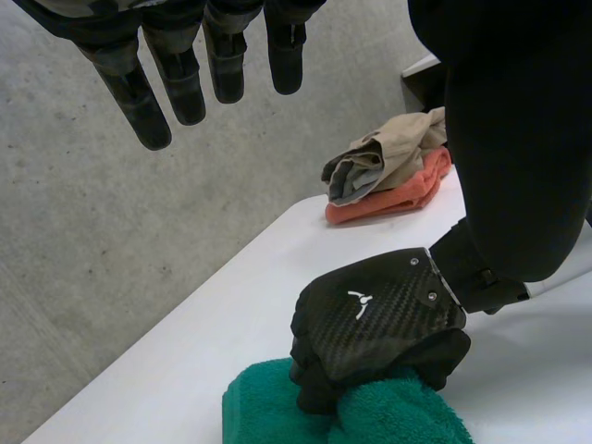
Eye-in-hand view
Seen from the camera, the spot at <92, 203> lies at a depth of 25 in.
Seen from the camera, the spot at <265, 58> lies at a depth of 39 in.
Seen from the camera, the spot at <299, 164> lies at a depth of 42 in.
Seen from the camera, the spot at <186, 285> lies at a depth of 30 in.
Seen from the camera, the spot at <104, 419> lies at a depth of 19 in.
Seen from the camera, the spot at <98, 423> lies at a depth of 19 in.
